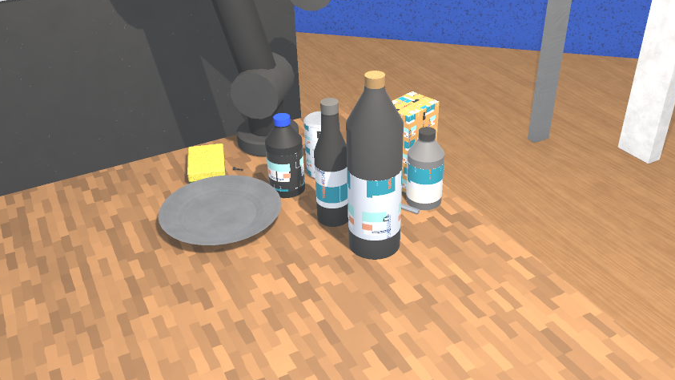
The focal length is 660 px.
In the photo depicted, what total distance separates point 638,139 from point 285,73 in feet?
5.84

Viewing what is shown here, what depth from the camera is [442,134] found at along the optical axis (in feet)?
9.29

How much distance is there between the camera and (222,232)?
3.825 feet

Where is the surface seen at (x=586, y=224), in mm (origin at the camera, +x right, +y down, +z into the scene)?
(855, 120, 2266)

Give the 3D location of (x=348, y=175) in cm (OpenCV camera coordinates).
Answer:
(1.8, -2.2, 104.1)

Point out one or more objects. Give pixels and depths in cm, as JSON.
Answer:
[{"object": "plate", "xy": [219, 210], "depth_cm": 122.2}, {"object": "bottle", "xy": [425, 171], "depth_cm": 116.6}]

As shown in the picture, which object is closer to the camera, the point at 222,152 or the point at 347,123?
the point at 347,123

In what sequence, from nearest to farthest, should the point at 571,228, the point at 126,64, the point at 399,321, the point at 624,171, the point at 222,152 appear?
1. the point at 399,321
2. the point at 222,152
3. the point at 126,64
4. the point at 571,228
5. the point at 624,171

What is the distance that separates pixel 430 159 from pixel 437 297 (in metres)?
0.26

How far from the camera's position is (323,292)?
103.4 cm

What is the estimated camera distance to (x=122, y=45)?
5.131ft

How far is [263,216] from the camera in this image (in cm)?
119.3

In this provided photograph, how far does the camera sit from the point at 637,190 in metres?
2.43

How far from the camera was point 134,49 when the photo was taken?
1.58 m

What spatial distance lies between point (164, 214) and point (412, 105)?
19.41 inches

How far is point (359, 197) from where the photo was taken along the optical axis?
1.04 meters

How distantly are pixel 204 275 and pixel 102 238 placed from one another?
0.23 m

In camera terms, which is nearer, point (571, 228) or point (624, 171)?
point (571, 228)
